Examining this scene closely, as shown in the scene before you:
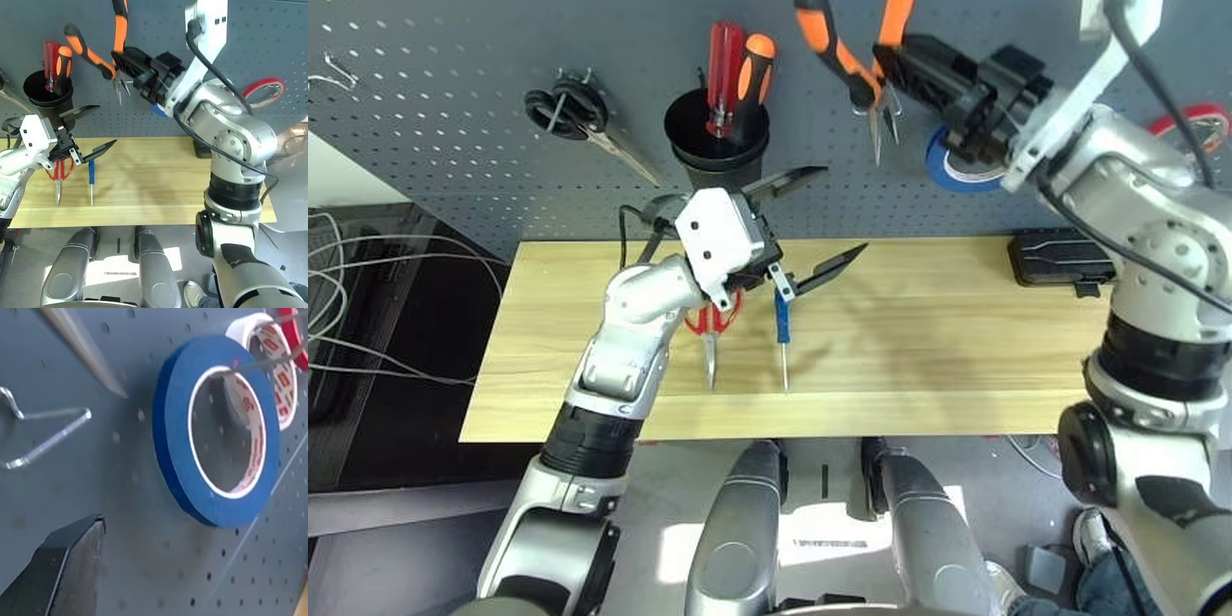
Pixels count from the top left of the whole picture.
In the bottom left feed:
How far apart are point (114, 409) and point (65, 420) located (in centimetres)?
3.4

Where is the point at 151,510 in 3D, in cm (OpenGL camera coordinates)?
(-0.1, -2.7, -27.3)

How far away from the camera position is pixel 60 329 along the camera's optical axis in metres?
0.230

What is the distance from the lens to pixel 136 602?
25.8 centimetres

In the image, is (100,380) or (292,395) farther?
(292,395)

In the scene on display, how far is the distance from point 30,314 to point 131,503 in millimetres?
100

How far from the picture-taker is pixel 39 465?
21.5cm

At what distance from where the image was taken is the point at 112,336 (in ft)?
0.843

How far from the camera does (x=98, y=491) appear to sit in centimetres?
24.1

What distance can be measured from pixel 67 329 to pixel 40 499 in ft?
0.255

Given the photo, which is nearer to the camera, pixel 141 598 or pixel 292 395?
pixel 141 598

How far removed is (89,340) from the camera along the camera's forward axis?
24.4cm

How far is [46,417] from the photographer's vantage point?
0.220 meters

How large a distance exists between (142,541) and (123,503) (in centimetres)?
2.6

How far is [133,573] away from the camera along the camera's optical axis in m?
0.258

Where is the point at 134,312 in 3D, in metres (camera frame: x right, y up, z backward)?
(-0.009, 0.078, -0.271)
